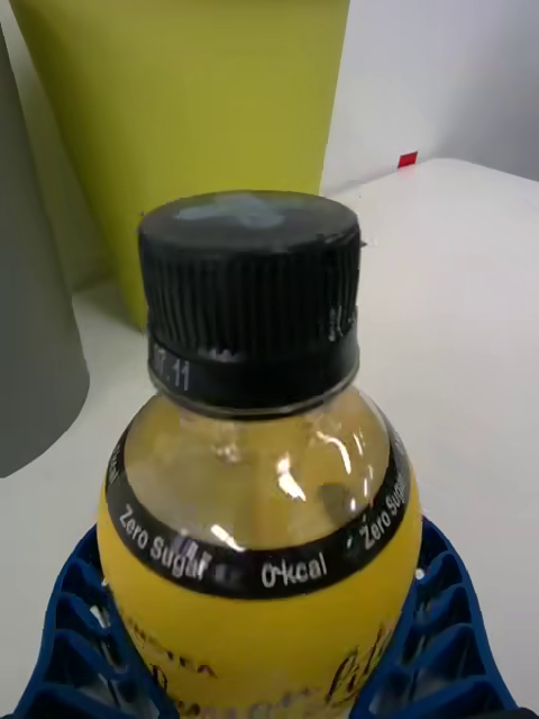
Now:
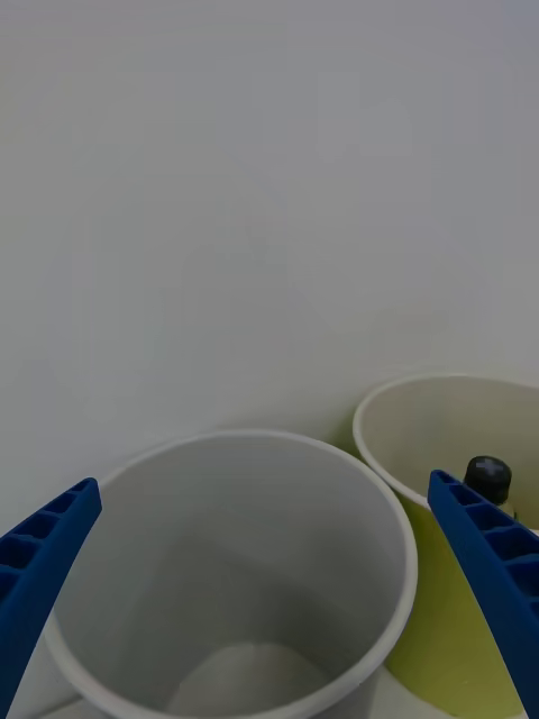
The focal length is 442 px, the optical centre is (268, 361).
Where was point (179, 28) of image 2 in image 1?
out of view
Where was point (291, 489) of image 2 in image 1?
out of view
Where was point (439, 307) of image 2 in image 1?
out of view
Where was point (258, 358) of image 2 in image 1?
out of view
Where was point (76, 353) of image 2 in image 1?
out of view
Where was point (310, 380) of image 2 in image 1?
out of view
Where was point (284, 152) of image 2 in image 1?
out of view
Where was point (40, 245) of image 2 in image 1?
out of view
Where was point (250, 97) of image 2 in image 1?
out of view
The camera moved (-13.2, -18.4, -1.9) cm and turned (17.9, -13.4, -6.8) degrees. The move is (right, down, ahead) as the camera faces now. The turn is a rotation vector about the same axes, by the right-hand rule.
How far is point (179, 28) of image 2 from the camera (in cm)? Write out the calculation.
Match in image 1: out of view, so can't triangulate
Estimated depth ≈ 28.0 cm
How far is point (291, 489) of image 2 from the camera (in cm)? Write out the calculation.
Match in image 1: out of view, so can't triangulate
Estimated depth ≈ 33.0 cm
